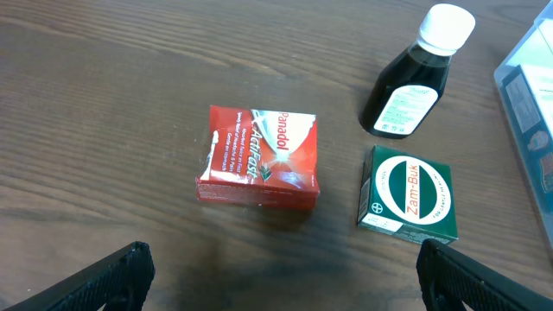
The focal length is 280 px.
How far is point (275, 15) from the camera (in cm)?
35.9
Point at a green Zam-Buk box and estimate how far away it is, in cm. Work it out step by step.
Position in the image: (406, 199)
Edge pixels: (400, 238), (422, 160)
Span in the image = √((422 - 400)² + (238 - 160)²) = 81 px
Actual span ≈ 6.3 cm
Depth = focal length · actual span / span in the image = 280 · 6.3 / 81 = 21.8 cm
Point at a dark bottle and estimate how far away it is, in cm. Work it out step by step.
Position in the image: (409, 85)
Edge pixels: (397, 56), (444, 91)
Span in the image = √((444 - 397)² + (91 - 56)²) = 59 px
Actual span ≈ 4.5 cm
Depth = focal length · actual span / span in the image = 280 · 4.5 / 59 = 21.4 cm
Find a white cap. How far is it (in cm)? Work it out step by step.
Position in the image: (448, 24)
Edge pixels: (425, 18), (464, 41)
Span in the image = √((464 - 425)² + (41 - 18)²) = 45 px
Actual span ≈ 2.9 cm
Depth = focal length · actual span / span in the image = 280 · 2.9 / 45 = 18.0 cm
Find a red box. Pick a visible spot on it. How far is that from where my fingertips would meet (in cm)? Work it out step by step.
Where the fingertips would meet: pixel (276, 255), depth ≈ 9.5 cm
Red box: pixel (260, 173), depth ≈ 19.1 cm
Forward = object depth - fingertip depth = 19.1 - 9.5 = 9.6 cm
Right of the fingertips ≈ -1.2 cm
Down from the fingertips ≈ -2.2 cm
Total distance = √(forward² + right² + down²) = √(9.6² + (-1.2)² + (-2.2)²) = 9.9 cm
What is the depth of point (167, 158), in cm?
22.7
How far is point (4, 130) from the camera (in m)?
0.227
